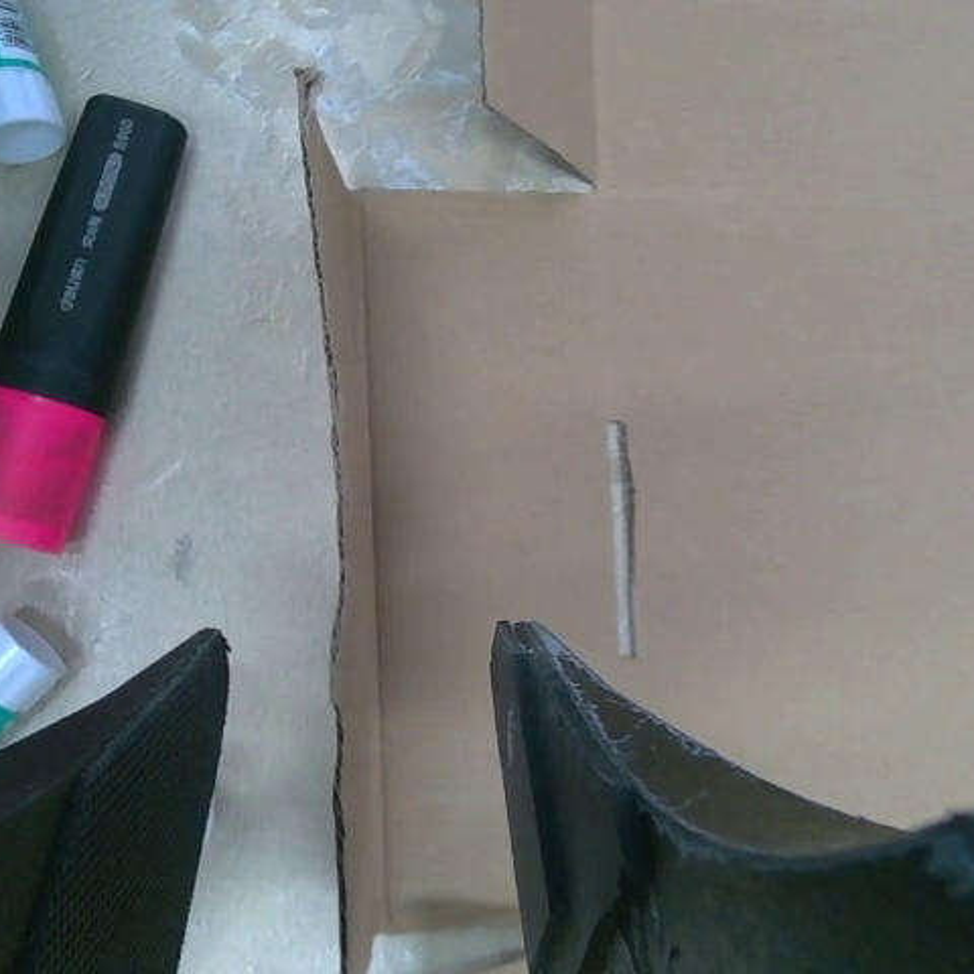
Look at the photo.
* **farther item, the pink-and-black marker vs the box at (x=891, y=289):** box
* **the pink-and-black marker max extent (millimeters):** 103
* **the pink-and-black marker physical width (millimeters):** 26
